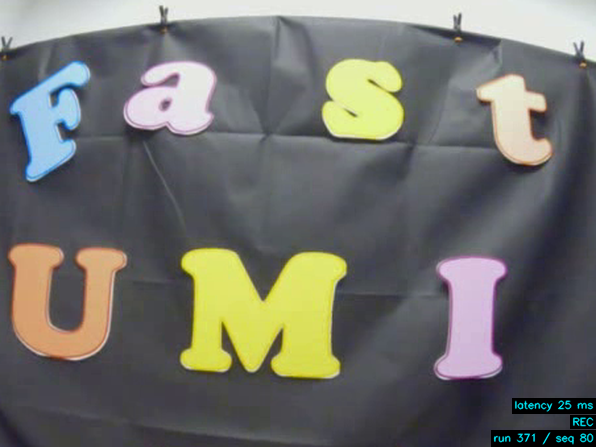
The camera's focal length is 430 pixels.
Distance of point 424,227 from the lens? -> It's roughly 93.4 centimeters from the lens.
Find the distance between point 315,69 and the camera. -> It's roughly 107.4 centimeters from the lens.
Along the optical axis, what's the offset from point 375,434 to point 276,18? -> Point 276,18 is 32.3 centimeters farther back.
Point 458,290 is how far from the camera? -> 88.2 centimeters.
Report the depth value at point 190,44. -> Point 190,44 sits about 112.3 centimeters away.
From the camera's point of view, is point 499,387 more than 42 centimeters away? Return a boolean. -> True
